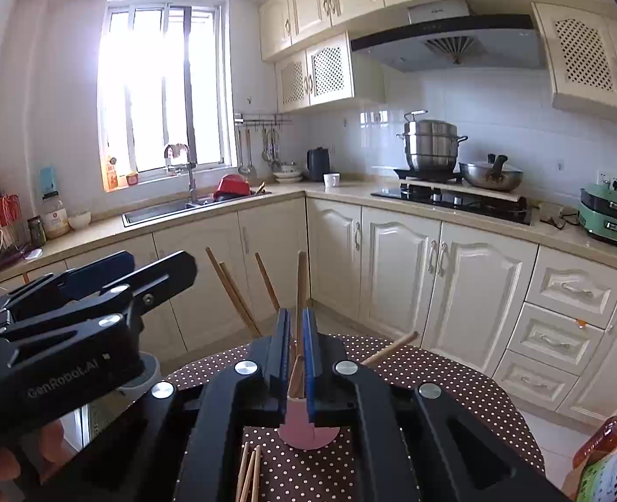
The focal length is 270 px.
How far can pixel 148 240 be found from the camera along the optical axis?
0.987m

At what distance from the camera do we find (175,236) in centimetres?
106.9

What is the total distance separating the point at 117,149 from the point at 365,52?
1.528 meters

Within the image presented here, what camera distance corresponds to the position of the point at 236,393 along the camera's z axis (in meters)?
0.066

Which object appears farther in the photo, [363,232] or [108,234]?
[363,232]

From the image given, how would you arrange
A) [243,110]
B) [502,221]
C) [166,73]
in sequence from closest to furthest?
[502,221] < [166,73] < [243,110]

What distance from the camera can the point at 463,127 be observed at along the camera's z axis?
1.189 metres

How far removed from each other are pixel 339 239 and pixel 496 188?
2.706 feet

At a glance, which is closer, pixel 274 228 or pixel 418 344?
pixel 418 344

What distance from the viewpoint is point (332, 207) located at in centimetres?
137.9

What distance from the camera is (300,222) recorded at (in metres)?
1.531

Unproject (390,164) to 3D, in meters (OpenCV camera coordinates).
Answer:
(0.544, -0.567, 1.658)

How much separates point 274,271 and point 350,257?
428 mm

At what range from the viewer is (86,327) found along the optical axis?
59mm

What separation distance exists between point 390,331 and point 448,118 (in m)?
1.208

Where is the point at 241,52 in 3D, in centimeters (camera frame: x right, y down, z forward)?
(-46.8, -145.0, 153.6)

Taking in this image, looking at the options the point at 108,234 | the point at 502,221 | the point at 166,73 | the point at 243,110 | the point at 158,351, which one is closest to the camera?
the point at 502,221

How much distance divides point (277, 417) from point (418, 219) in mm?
1066

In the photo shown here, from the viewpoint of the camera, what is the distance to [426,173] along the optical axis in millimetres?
1134

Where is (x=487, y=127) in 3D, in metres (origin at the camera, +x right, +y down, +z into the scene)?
(0.953, -0.644, 1.081)

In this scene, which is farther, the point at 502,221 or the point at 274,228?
the point at 274,228

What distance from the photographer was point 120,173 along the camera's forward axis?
1329 millimetres

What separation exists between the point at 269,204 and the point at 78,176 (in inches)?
45.21
